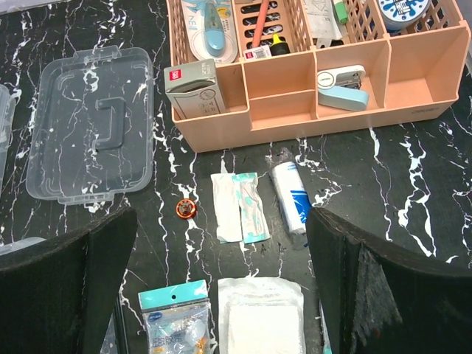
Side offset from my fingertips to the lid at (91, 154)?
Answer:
196 mm to the left
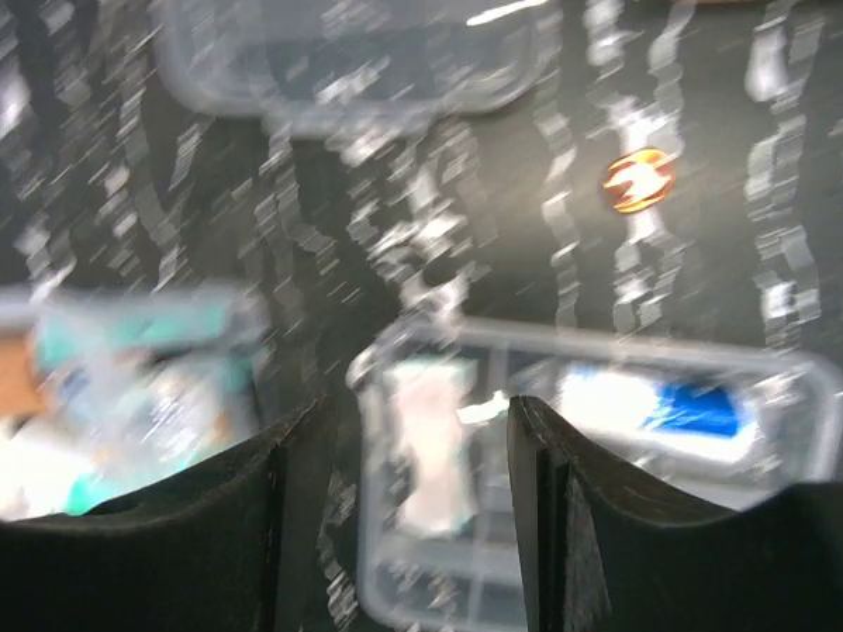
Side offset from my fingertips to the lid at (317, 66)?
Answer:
53 mm to the left
